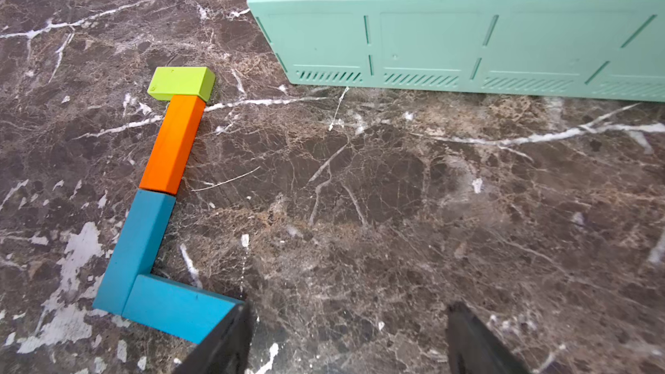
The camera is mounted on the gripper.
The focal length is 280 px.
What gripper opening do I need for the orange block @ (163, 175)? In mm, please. Just about 32 millimetres.
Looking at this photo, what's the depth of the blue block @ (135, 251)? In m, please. Approximately 0.223 metres.
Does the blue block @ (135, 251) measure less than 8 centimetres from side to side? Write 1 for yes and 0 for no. 1
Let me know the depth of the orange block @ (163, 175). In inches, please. I'd say 9.6 inches.
